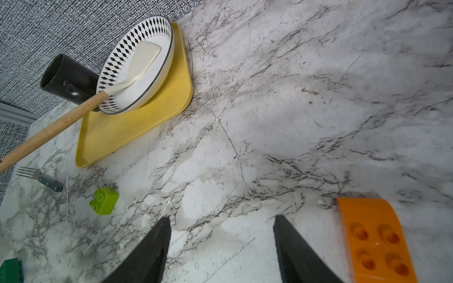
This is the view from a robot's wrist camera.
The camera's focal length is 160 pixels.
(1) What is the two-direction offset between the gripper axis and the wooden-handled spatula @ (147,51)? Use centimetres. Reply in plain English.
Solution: The in-plane displacement from the gripper axis to the wooden-handled spatula @ (147,51) amounts to 16.3 cm to the left and 8.9 cm up.
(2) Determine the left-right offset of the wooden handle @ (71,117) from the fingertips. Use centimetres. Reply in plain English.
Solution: The lateral shift required before the jaws line up with the wooden handle @ (71,117) is 26.4 cm to the left.
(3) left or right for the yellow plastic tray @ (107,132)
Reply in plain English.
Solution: The side of the gripper that the yellow plastic tray @ (107,132) is on is the left.
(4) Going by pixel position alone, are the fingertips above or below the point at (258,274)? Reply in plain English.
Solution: In the photo, the fingertips are above the point at (258,274).
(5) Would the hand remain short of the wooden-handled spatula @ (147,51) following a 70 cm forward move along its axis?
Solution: No.
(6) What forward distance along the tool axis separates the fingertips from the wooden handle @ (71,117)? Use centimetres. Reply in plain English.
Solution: Ignoring sideways offset, the wooden handle @ (71,117) is ahead of the fingertips along the tool axis by 19.9 cm.
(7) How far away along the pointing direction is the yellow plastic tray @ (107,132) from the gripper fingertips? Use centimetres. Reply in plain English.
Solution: The forward offset of the yellow plastic tray @ (107,132) from the gripper's fingertips along the approach axis is 24.9 cm.
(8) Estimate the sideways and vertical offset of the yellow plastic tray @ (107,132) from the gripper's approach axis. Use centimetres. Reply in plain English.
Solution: Aligning the claw with the yellow plastic tray @ (107,132) in the gripper's own frame takes 24.9 cm to the left and 5.7 cm down.
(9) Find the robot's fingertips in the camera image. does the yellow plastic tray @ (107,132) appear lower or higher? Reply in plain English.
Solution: In the camera image, the yellow plastic tray @ (107,132) appears higher than the robot's fingertips.
